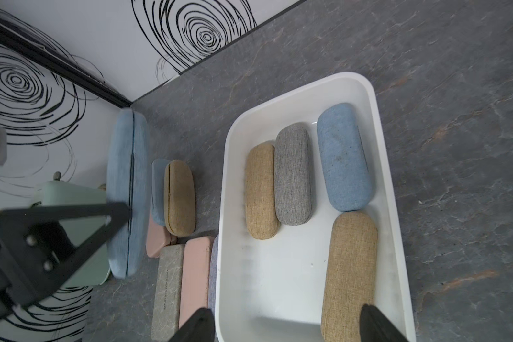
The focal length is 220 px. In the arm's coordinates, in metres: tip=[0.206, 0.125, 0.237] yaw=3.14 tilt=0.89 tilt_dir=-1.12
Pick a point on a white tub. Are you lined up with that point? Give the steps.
White tub: pixel (270, 272)
Where the gripper would land if it went straight down: (366, 287)
Error right in the picture ≈ -0.155 m
Error up in the picture ≈ 0.013 m
Picture right, in the arm's axes = (cos(yaw), sin(yaw)) = (cos(3.14), sin(3.14)) = (-1.000, 0.002)
Picture up, in the arm's axes = (-sin(yaw), cos(yaw)) = (-0.002, -1.000)
Move = error right · picture right + error up · picture up = -0.155 · (-1.000, 0.002) + 0.013 · (-0.002, -1.000) = (0.155, -0.013) m
New position = tip + move = (0.206, 0.125) + (0.155, -0.013) = (0.361, 0.112) m
Distance to move = √(0.155² + (-0.013)²) = 0.156 m
Lined up (within 0.02 m)? 0.156 ≥ 0.02, so no
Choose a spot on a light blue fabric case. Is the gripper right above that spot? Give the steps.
Light blue fabric case: pixel (127, 165)
Where the gripper would land if it went straight down: (366, 287)
Error right in the picture ≈ -0.181 m
Error up in the picture ≈ 0.109 m
Picture right, in the arm's axes = (cos(yaw), sin(yaw)) = (cos(3.14), sin(3.14)) = (-1.000, 0.002)
Picture up, in the arm's axes = (-sin(yaw), cos(yaw)) = (-0.002, -1.000)
Move = error right · picture right + error up · picture up = -0.181 · (-1.000, 0.002) + 0.109 · (-0.002, -1.000) = (0.181, -0.109) m
New position = tip + move = (0.206, 0.125) + (0.181, -0.109) = (0.387, 0.016) m
Distance to move = √(0.181² + (-0.109)²) = 0.211 m
Lined up (within 0.02 m)? 0.211 ≥ 0.02, so no
